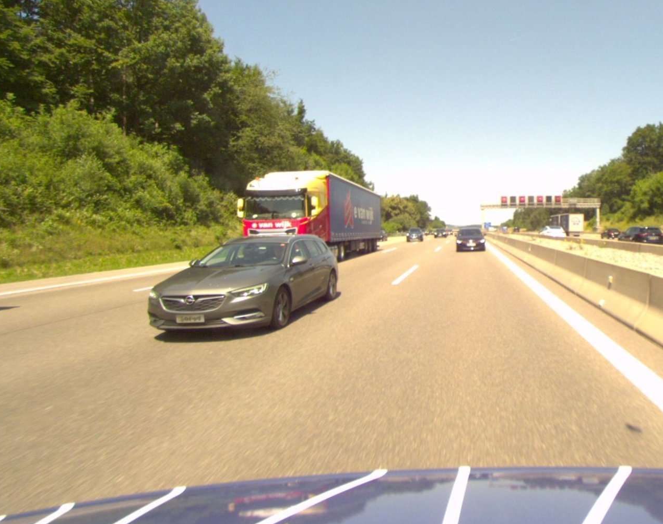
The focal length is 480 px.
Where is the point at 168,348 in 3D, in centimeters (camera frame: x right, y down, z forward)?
(-217, 122, 799)

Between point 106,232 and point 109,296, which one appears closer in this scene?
point 109,296

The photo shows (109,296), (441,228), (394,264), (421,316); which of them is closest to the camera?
(421,316)

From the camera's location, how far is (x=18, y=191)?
28693 millimetres

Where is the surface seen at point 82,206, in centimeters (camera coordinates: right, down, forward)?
(-1345, -339, 3258)

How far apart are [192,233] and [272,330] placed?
32628mm

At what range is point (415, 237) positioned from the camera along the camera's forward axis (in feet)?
174

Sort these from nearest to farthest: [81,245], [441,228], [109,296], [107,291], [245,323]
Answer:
1. [245,323]
2. [109,296]
3. [107,291]
4. [81,245]
5. [441,228]

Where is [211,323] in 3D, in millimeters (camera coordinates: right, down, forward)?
(-1509, 833, 7466)

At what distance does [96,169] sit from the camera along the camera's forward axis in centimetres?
3396

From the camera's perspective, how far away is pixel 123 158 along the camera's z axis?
128 ft

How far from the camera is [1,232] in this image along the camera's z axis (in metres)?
26.5

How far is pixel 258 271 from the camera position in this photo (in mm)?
9701

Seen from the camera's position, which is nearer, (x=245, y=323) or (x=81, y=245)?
(x=245, y=323)

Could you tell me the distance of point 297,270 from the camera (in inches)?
340

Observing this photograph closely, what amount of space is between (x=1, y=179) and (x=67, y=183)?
408cm

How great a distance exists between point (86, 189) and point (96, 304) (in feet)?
69.5

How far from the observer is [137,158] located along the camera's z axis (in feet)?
131

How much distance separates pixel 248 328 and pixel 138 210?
3129cm

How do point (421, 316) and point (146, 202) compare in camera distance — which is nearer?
point (421, 316)

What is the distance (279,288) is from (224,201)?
41798mm

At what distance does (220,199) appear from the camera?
154ft

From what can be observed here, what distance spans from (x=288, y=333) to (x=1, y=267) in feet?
66.9
